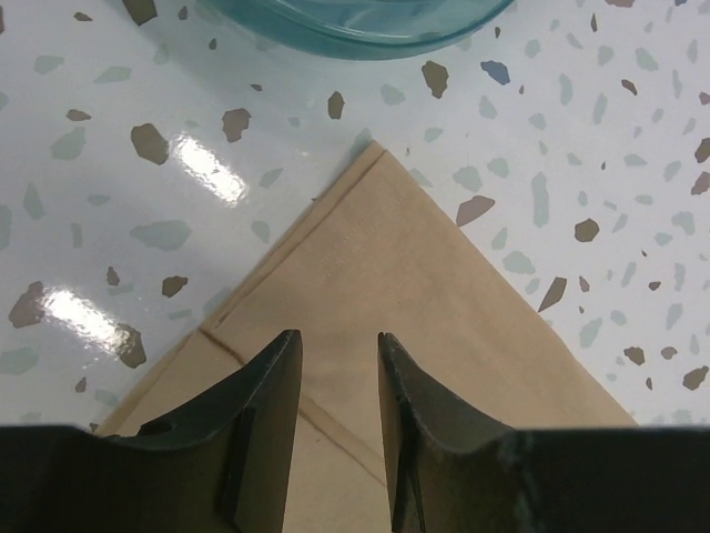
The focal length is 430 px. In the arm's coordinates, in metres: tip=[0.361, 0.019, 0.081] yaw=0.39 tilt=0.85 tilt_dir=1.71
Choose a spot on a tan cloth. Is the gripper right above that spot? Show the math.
Tan cloth: pixel (373, 261)
Going straight down, the gripper lands at: (304, 315)
Gap right in the picture ≈ 0.035 m
Gap up in the picture ≈ 0.028 m
Picture right, in the arm's axes = (cos(yaw), sin(yaw)) = (cos(0.39), sin(0.39)) = (0.925, 0.380)
Picture up, in the arm's axes = (-sin(yaw), cos(yaw)) = (-0.380, 0.925)
Move = gap right × picture right + gap up × picture up = 0.035 × (0.925, 0.380) + 0.028 × (-0.380, 0.925) = (0.022, 0.039) m
Target = tip + move = (0.361, 0.019) + (0.022, 0.039) = (0.383, 0.058) m
Distance to move = √(0.022² + 0.039²) = 0.045 m
Lined up (within 0.02 m)? 0.045 ≥ 0.02, so no
